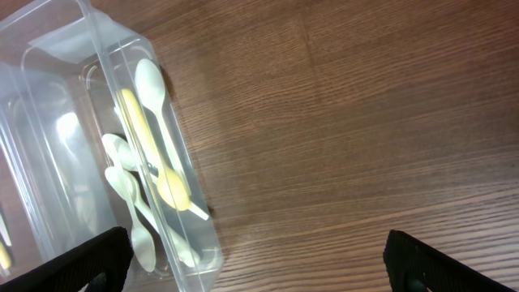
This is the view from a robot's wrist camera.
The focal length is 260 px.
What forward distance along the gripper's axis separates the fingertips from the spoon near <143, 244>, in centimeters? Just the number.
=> 16.8
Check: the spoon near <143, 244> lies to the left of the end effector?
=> yes
